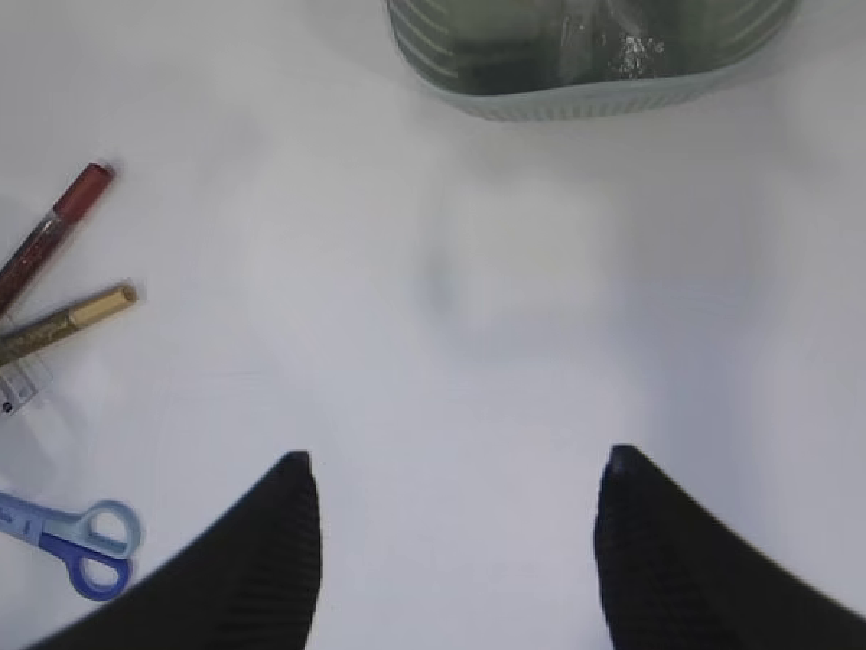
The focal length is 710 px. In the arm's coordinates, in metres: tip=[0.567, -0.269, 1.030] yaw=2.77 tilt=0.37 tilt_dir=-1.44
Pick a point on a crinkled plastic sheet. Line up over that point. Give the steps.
Crinkled plastic sheet: at (622, 51)
Going straight down, the gripper lands at: (532, 323)
Offset right in the picture ≈ 0.041 m
Offset up in the picture ≈ 0.128 m
Picture right, in the arm's axes = (cos(yaw), sin(yaw)) = (cos(2.77), sin(2.77)) = (-0.932, 0.363)
Picture up, in the arm's axes = (-sin(yaw), cos(yaw)) = (-0.363, -0.932)
Move = offset right × picture right + offset up × picture up = 0.041 × (-0.932, 0.363) + 0.128 × (-0.363, -0.932) = (-0.085, -0.104) m
Goal = tip + move = (0.567, -0.269) + (-0.085, -0.104) = (0.482, -0.373) m
Distance to move = √((-0.085)² + (-0.104)²) = 0.134 m
Lined up already (within 0.02 m)? 0.134 ≥ 0.02, so no
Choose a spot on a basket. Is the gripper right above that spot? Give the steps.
Basket: at (572, 65)
Going straight down, the gripper lands at: (532, 323)
Offset right in the picture ≈ 0.018 m
Offset up in the picture ≈ 0.123 m
Picture right, in the arm's axes = (cos(yaw), sin(yaw)) = (cos(2.77), sin(2.77)) = (-0.932, 0.363)
Picture up, in the arm's axes = (-sin(yaw), cos(yaw)) = (-0.363, -0.932)
Move = offset right × picture right + offset up × picture up = 0.018 × (-0.932, 0.363) + 0.123 × (-0.363, -0.932) = (-0.061, -0.108) m
Goal = tip + move = (0.567, -0.269) + (-0.061, -0.108) = (0.506, -0.377) m
Distance to move = √((-0.061)² + (-0.108)²) = 0.124 m
Lined up (within 0.02 m)? 0.124 ≥ 0.02, so no
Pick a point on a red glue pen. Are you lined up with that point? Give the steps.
Red glue pen: at (52, 231)
Going straight down, the gripper lands at: (532, 323)
Offset right in the picture ≈ -0.254 m
Offset up in the picture ≈ 0.046 m
Picture right, in the arm's axes = (cos(yaw), sin(yaw)) = (cos(2.77), sin(2.77)) = (-0.932, 0.363)
Picture up, in the arm's axes = (-sin(yaw), cos(yaw)) = (-0.363, -0.932)
Move = offset right × picture right + offset up × picture up = -0.254 × (-0.932, 0.363) + 0.046 × (-0.363, -0.932) = (0.220, -0.135) m
Goal = tip + move = (0.567, -0.269) + (0.220, -0.135) = (0.787, -0.404) m
Distance to move = √(0.220² + (-0.135)²) = 0.258 m
Lined up (within 0.02 m)? 0.258 ≥ 0.02, so no
